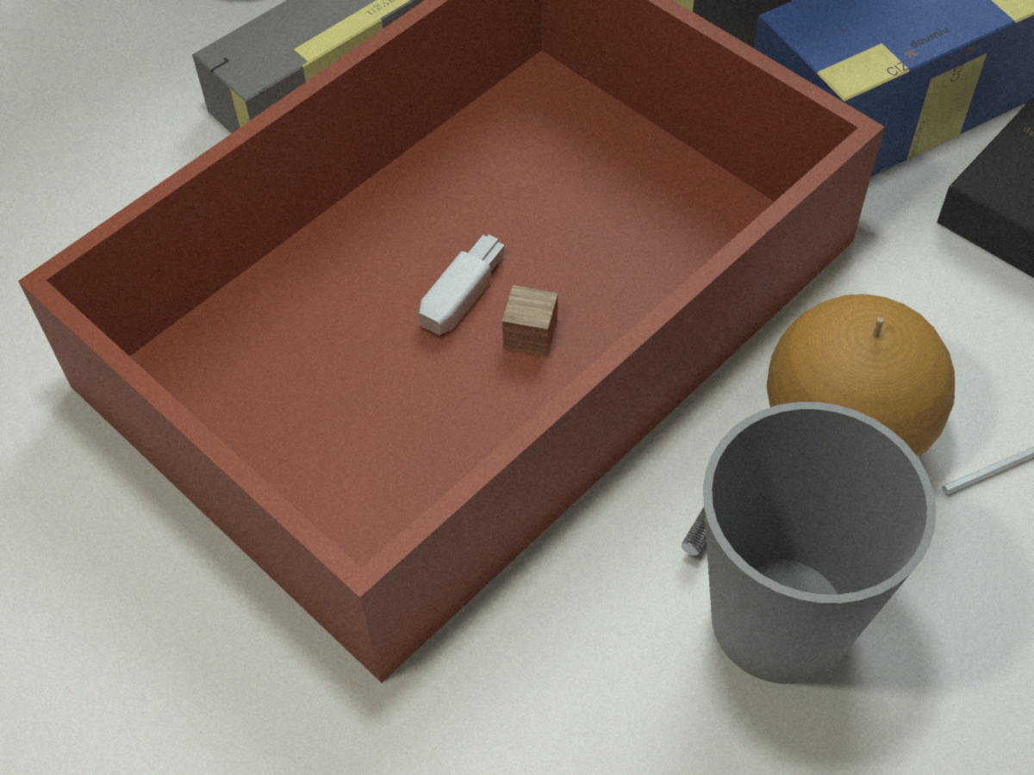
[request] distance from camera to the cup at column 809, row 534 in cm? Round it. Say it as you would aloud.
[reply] Fifty-five centimetres
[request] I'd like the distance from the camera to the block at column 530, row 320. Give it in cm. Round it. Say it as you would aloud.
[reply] Sixty-one centimetres
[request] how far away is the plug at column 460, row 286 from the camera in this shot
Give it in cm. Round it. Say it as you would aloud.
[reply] Sixty-three centimetres
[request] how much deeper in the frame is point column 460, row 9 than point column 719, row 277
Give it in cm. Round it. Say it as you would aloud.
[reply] Ten centimetres
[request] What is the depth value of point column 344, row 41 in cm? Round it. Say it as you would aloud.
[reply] Sixty-nine centimetres
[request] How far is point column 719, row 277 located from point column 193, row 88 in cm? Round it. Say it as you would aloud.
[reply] Thirty-two centimetres
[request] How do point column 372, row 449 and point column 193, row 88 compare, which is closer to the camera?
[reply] Point column 372, row 449
